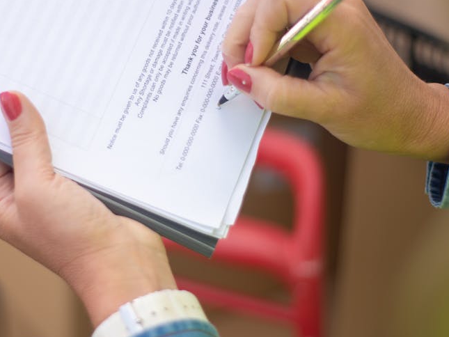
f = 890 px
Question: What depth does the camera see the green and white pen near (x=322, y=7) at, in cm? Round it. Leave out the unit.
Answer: 47

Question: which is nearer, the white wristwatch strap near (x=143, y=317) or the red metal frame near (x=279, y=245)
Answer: white wristwatch strap

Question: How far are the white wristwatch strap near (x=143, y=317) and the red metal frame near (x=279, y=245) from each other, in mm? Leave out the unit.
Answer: 360

